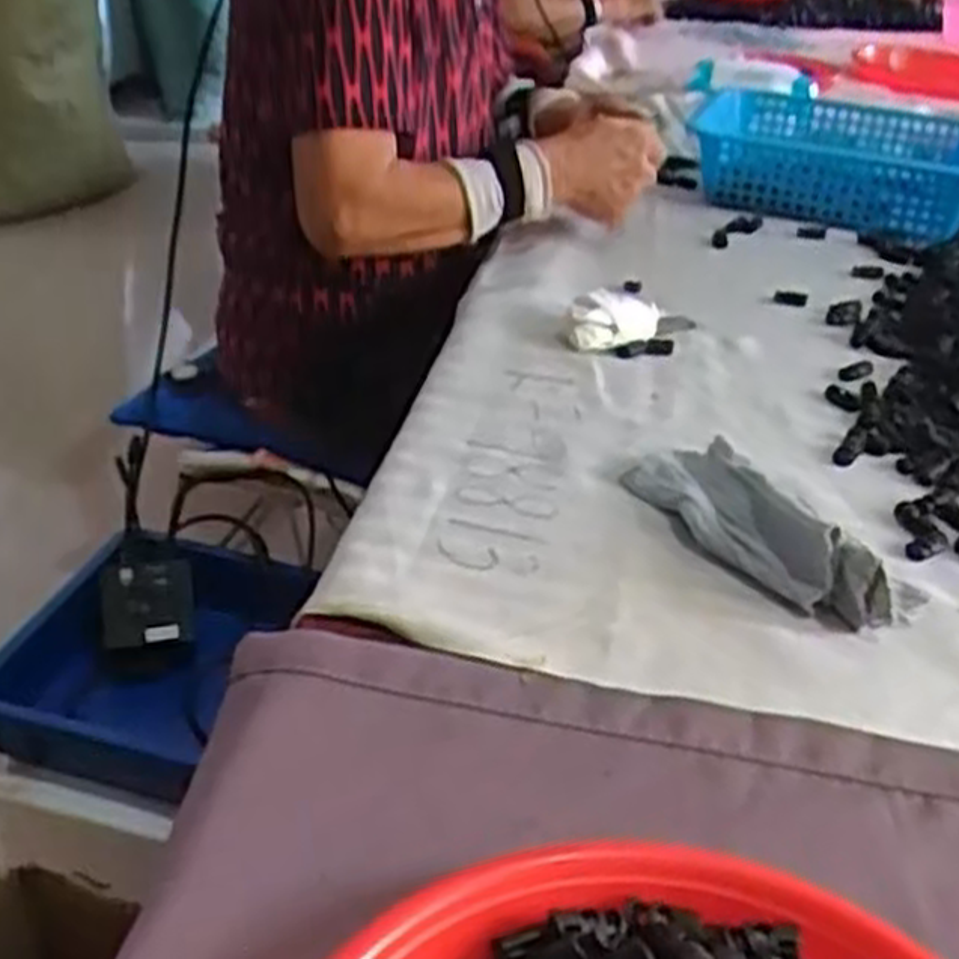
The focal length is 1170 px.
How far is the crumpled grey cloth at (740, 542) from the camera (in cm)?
64.8
